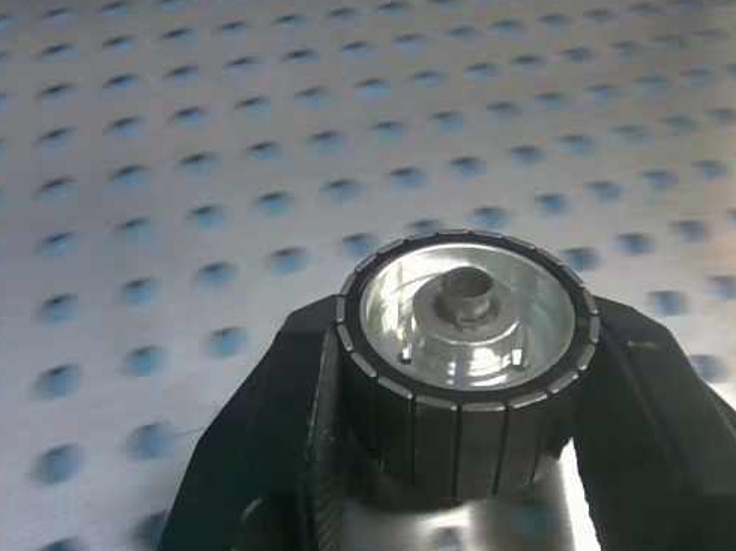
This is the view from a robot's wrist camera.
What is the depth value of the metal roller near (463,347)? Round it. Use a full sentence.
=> The distance from the camera to the metal roller near (463,347) comes out to 0.09m.
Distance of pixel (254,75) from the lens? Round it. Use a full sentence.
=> In this image, the depth of pixel (254,75) is roughly 0.15m.
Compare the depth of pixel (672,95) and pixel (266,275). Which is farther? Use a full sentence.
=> In terms of distance to the camera, between pixel (672,95) and pixel (266,275) the larger belongs to pixel (672,95).
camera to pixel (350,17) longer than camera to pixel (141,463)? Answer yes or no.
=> Yes.
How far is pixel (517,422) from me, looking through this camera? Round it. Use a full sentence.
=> Along the camera's viewing axis, pixel (517,422) is 0.08m out.
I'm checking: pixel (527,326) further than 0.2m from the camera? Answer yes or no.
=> No.
